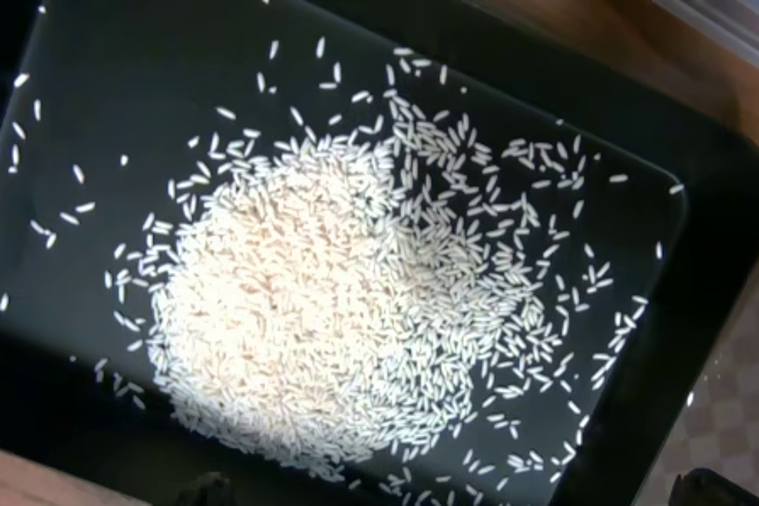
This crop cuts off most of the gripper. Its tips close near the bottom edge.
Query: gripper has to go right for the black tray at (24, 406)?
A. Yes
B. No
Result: B.
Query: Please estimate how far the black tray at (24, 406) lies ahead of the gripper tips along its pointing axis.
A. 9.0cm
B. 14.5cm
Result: A.
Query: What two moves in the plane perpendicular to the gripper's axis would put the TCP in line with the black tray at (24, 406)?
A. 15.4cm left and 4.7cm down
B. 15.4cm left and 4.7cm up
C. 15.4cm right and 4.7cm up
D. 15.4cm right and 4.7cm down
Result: A.
